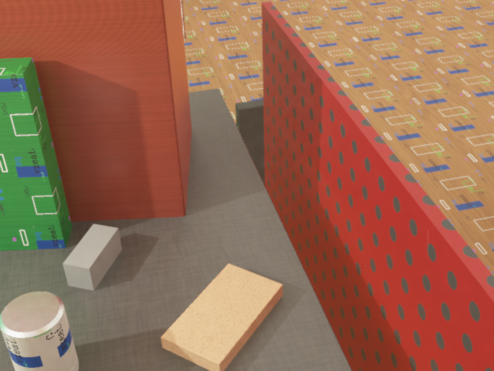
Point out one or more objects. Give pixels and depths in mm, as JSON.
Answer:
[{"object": "block", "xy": [93, 256], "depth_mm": 956}]

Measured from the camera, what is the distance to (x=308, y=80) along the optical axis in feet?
3.833

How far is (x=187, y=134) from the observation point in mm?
1205

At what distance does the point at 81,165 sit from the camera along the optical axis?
3.393ft

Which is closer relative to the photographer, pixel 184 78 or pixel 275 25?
pixel 184 78

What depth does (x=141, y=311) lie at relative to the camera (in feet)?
3.028

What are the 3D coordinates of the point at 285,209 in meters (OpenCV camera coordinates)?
(0.088, 0.055, 1.494)

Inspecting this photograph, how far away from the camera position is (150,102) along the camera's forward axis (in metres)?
0.975

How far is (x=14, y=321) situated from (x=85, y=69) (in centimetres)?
36.8

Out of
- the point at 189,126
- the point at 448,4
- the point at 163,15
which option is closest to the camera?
the point at 163,15

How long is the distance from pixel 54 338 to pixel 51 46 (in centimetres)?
40.2

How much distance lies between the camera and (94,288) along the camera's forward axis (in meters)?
0.961

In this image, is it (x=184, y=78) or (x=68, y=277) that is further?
(x=184, y=78)

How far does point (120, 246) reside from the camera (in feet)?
3.371

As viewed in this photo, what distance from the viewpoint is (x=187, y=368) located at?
0.840m

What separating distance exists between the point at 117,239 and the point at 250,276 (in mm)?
219

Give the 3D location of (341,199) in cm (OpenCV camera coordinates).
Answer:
(15.6, 2.2, 109.5)

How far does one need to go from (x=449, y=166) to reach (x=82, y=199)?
6.418ft
